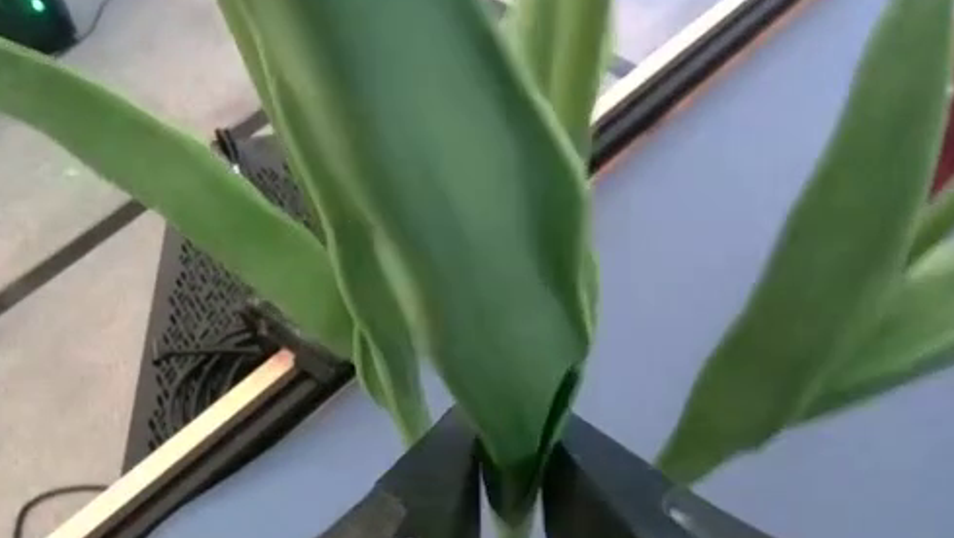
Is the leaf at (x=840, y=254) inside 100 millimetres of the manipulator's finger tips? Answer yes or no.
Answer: Yes
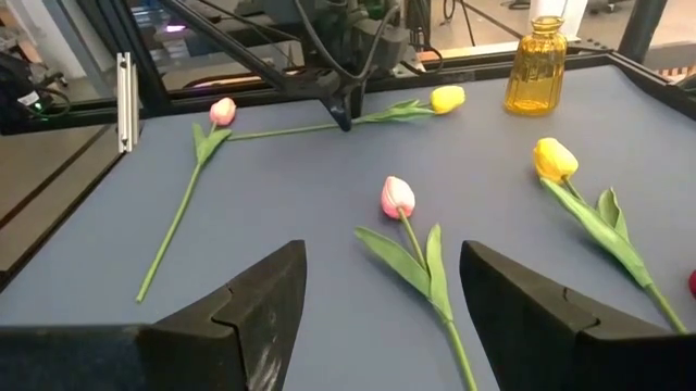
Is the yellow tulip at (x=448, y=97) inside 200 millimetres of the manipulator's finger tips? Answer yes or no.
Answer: No
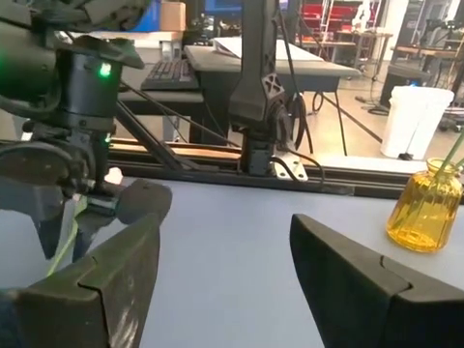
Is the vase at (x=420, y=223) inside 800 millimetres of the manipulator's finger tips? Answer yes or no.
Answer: Yes
